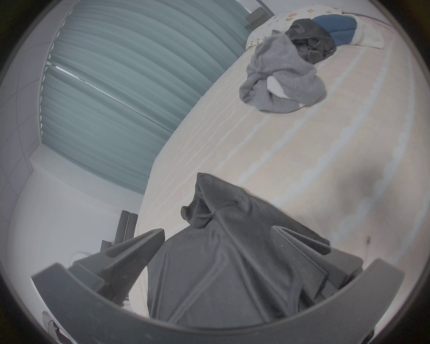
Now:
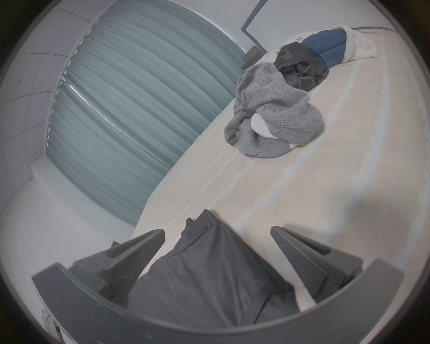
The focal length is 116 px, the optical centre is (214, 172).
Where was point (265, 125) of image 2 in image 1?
[280, 87]
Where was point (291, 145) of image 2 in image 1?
[300, 104]
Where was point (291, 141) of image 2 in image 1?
[300, 101]
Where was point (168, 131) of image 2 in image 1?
[167, 93]
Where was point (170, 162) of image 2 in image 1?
[171, 125]
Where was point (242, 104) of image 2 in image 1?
[259, 67]
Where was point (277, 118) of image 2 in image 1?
[291, 83]
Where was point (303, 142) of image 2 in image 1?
[310, 103]
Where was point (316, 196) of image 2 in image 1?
[317, 138]
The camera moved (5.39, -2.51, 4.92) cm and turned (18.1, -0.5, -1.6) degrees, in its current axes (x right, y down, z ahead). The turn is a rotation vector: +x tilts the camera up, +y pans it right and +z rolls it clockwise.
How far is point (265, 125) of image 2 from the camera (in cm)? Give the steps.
Match in image 1: (280, 87)
Lens distortion: too large to triangulate
Depth ≈ 17.4 cm
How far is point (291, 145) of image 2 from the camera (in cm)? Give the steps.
Match in image 1: (300, 104)
Lens distortion: too large to triangulate
Depth ≈ 14.3 cm
